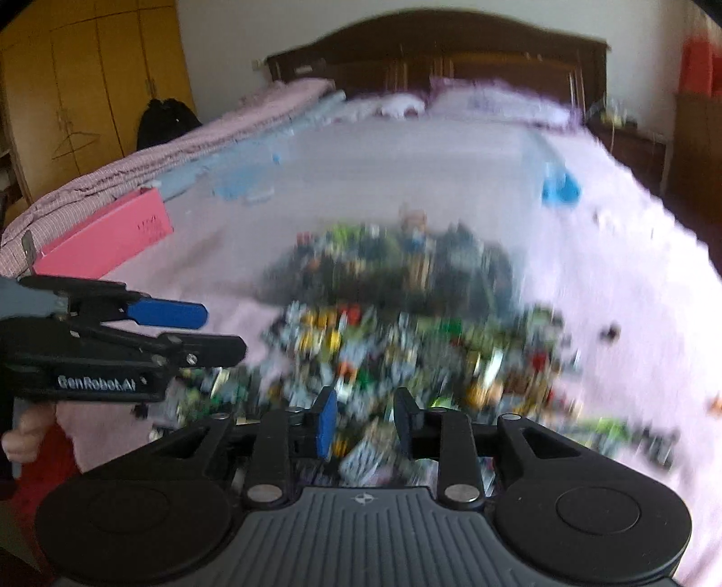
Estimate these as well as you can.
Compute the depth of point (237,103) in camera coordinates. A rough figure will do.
81 inches
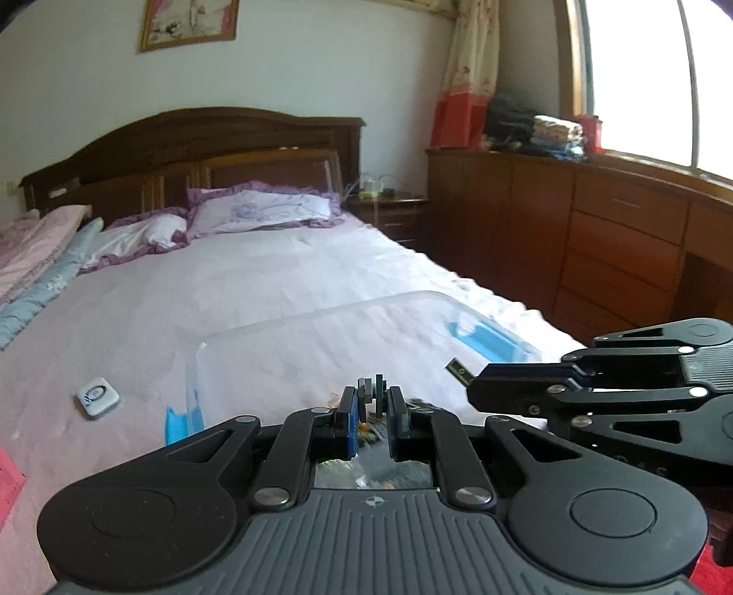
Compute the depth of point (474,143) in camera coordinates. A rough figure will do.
68 inches
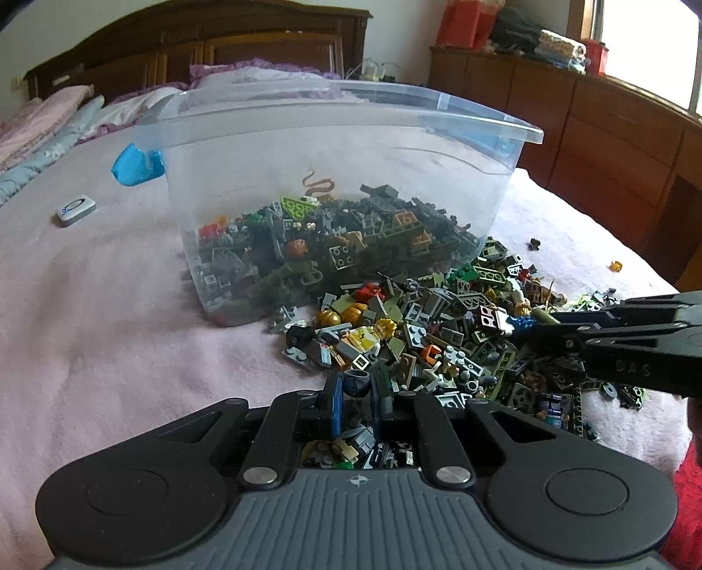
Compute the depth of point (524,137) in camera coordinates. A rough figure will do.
8 inches
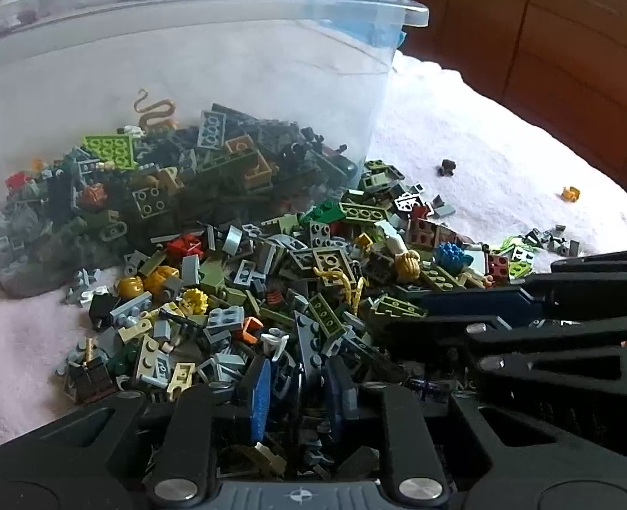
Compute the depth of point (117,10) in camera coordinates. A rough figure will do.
5 inches
